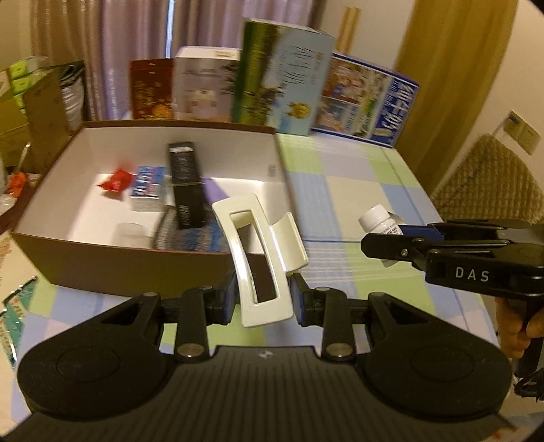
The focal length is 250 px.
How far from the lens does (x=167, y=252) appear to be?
0.215 m

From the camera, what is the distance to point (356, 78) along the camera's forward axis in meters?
0.550

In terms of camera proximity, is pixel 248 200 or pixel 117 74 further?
pixel 117 74

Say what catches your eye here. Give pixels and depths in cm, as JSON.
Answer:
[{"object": "red packet", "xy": [116, 180], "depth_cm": 38.2}, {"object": "black carton", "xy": [186, 190], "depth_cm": 31.4}]

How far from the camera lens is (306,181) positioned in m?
0.513

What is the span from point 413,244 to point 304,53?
19.34 inches

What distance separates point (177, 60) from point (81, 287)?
1.547 ft

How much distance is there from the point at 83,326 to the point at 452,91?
3.490ft

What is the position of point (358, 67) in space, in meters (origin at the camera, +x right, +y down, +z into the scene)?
(0.233, -0.373, 0.528)

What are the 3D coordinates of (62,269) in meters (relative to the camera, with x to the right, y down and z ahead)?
(-0.247, 0.065, 0.230)

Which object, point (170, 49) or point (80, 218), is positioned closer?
point (80, 218)

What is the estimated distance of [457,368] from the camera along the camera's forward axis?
0.041 metres

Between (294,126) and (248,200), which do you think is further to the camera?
(294,126)

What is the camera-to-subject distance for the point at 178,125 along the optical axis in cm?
37.6

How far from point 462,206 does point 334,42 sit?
79.9 cm

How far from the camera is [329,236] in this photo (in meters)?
0.425

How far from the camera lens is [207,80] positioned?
0.496m

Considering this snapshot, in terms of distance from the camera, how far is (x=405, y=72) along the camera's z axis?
609mm
